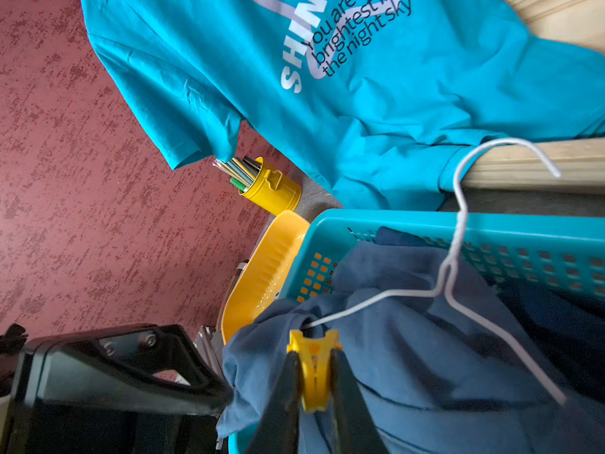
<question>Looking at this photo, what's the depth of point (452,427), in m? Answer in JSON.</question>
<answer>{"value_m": 0.117}</answer>
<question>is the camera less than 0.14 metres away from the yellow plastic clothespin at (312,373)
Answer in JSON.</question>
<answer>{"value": true}</answer>
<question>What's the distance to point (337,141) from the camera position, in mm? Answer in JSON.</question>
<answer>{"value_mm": 409}</answer>
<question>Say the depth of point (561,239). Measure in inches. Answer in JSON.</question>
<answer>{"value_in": 5.3}</answer>
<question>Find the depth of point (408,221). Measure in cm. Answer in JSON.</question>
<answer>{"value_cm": 21.0}</answer>
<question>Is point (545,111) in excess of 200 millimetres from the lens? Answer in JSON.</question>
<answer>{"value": true}</answer>
